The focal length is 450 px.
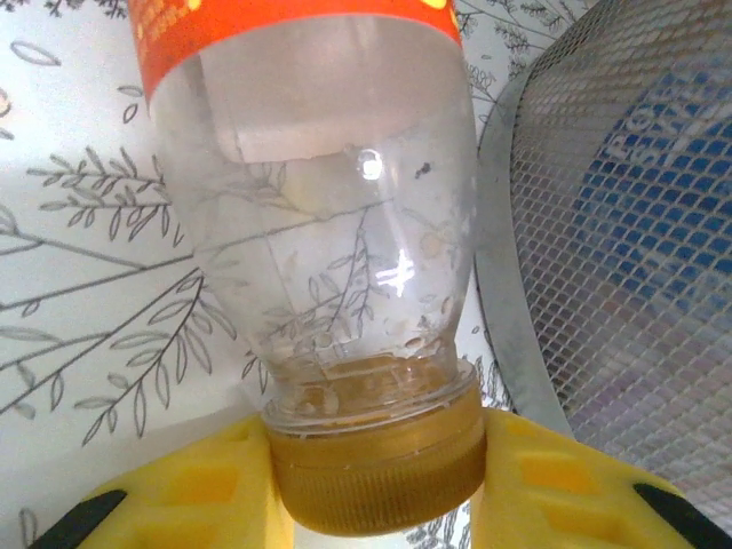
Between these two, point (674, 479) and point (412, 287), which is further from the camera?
point (674, 479)

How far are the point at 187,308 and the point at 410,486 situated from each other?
58 millimetres

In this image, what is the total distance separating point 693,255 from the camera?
8.6cm

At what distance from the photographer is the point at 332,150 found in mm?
67

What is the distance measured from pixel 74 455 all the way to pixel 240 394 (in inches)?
1.21

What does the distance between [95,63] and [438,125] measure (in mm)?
77

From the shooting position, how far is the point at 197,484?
0.217 ft

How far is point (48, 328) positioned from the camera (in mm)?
81

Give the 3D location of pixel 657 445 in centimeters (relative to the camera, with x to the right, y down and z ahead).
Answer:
(6.6, 3.9, 10.1)

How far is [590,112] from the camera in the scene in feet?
0.360

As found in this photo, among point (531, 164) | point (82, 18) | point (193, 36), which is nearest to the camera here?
point (193, 36)

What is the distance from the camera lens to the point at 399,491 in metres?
0.068

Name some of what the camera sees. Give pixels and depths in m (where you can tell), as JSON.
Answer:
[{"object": "bin", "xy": [618, 229], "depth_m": 0.098}, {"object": "clear plastic bottle", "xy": [320, 229]}]

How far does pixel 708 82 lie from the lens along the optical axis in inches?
3.45

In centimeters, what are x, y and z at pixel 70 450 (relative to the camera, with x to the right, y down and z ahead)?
(-5.4, 3.1, 7.9)

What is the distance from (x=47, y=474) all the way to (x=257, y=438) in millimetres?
36

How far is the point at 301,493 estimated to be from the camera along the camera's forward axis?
62mm

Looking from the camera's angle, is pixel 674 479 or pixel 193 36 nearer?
pixel 193 36
